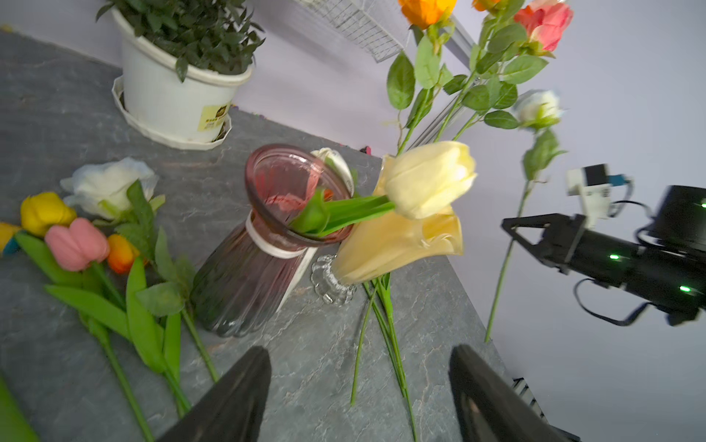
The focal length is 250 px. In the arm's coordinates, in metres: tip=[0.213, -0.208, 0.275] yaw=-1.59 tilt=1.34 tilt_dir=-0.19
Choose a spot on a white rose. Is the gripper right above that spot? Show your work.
White rose: at (96, 183)
Where the gripper would land: below the picture
Error right in the picture ~ -0.189 m
Error up in the picture ~ 0.177 m
Picture right, in the arm's axes = (cos(yaw), sin(yaw)) = (cos(-1.59), sin(-1.59)) = (-0.019, -1.000)
Picture up, in the arm's axes = (-sin(yaw), cos(yaw)) = (1.000, -0.019)
Move = error right * picture right + error up * picture up = -0.189 * (-0.019, -1.000) + 0.177 * (1.000, -0.019) = (0.181, 0.186) m
Target = tip + move = (0.213, -0.208) + (0.181, 0.186) = (0.394, -0.022) m
Length of the move = sqrt(0.181**2 + 0.186**2) = 0.260 m
Lined up (within 0.02 m)? 0.260 >= 0.02, so no
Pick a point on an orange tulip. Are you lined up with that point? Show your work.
Orange tulip: at (123, 252)
Where the gripper would land: below the picture
Error right in the picture ~ -0.137 m
Error up in the picture ~ 0.131 m
Picture right, in the arm's axes = (cos(yaw), sin(yaw)) = (cos(-1.59), sin(-1.59)) = (-0.019, -1.000)
Picture up, in the arm's axes = (-sin(yaw), cos(yaw)) = (1.000, -0.019)
Move = error right * picture right + error up * picture up = -0.137 * (-0.019, -1.000) + 0.131 * (1.000, -0.019) = (0.134, 0.135) m
Target = tip + move = (0.213, -0.208) + (0.134, 0.135) = (0.347, -0.073) m
Length of the move = sqrt(0.134**2 + 0.135**2) = 0.190 m
Lined up (within 0.02 m)? 0.190 >= 0.02, so no
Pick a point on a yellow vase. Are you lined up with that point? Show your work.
Yellow vase: at (388, 241)
Where the gripper would land: below the picture
Error right in the picture ~ 0.108 m
Error up in the picture ~ 0.170 m
Picture right, in the arm's axes = (cos(yaw), sin(yaw)) = (cos(-1.59), sin(-1.59)) = (-0.019, -1.000)
Picture up, in the arm's axes = (-sin(yaw), cos(yaw)) = (1.000, -0.019)
Move = error right * picture right + error up * picture up = 0.108 * (-0.019, -1.000) + 0.170 * (1.000, -0.019) = (0.168, -0.111) m
Target = tip + move = (0.213, -0.208) + (0.168, -0.111) = (0.381, -0.319) m
Length of the move = sqrt(0.168**2 + (-0.111)**2) = 0.201 m
Lined up (within 0.02 m)? 0.201 >= 0.02, so no
